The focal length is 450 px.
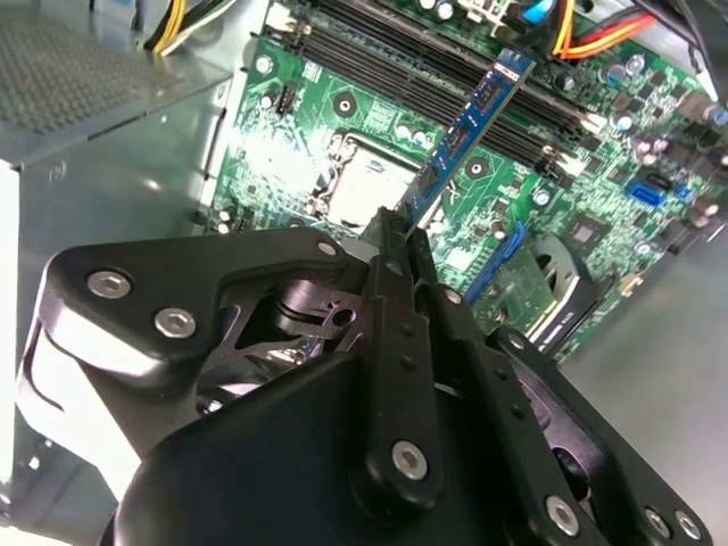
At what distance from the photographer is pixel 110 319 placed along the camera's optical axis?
0.068m

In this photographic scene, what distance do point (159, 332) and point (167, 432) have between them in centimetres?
1.5

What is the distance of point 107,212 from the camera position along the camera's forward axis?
0.509 feet

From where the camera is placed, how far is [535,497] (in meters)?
0.068

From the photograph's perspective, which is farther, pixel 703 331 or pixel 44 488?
pixel 703 331

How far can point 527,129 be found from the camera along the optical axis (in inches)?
8.68

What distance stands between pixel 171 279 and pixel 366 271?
0.203 ft

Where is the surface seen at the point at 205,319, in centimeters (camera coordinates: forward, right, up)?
(7.7, -2.7, -0.8)

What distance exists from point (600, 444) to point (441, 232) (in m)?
0.171

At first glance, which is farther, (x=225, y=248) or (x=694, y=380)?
(x=694, y=380)

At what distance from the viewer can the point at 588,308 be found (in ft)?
0.857

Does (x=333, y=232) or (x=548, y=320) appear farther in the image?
(x=333, y=232)

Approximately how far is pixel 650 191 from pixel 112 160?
239 millimetres

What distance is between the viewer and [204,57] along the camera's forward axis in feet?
0.752

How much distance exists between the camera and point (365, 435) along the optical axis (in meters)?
0.067

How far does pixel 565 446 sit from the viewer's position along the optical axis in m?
0.102

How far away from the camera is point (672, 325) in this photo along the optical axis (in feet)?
0.761

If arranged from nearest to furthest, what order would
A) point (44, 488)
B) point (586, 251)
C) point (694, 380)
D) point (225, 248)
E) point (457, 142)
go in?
point (225, 248) < point (457, 142) < point (44, 488) < point (694, 380) < point (586, 251)

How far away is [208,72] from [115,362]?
0.622ft

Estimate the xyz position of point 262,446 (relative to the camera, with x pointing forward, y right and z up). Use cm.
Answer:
(6.5, -1.4, -2.6)

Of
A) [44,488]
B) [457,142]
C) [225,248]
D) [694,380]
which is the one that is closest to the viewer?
[225,248]

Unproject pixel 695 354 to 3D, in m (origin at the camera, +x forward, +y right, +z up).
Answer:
(0.213, 0.160, -0.041)

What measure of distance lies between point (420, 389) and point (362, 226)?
0.585 feet
